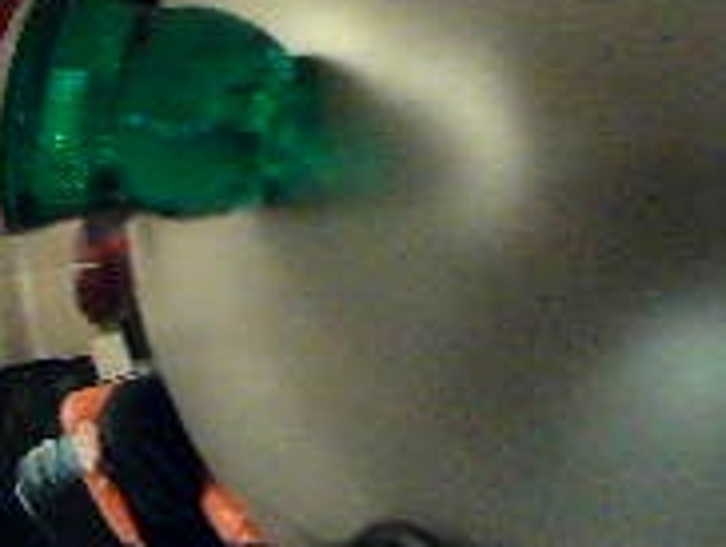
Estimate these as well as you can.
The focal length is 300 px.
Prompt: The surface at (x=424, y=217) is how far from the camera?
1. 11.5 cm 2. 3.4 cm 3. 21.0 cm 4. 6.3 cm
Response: 4

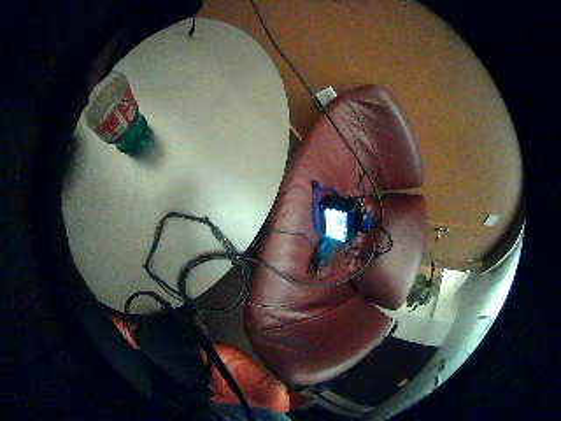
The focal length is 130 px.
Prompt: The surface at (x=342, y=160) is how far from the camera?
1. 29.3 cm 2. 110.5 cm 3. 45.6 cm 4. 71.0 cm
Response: 3

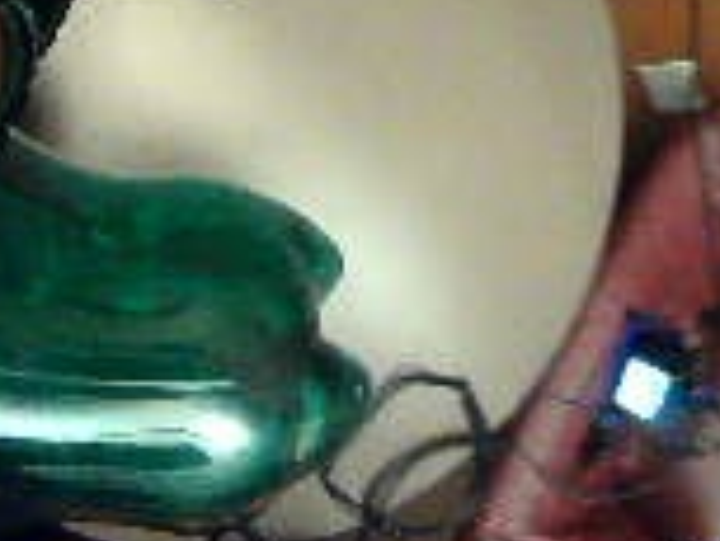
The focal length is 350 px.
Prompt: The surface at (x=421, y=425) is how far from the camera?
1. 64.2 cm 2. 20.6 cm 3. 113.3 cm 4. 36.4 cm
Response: 4

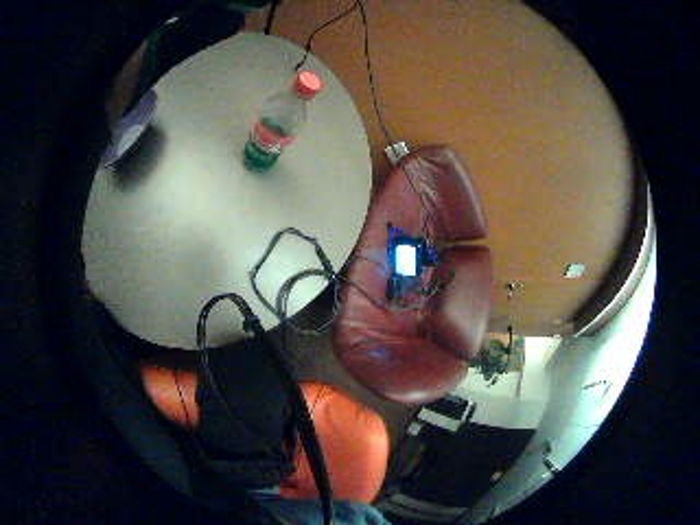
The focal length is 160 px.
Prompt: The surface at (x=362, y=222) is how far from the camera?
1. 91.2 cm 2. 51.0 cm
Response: 2

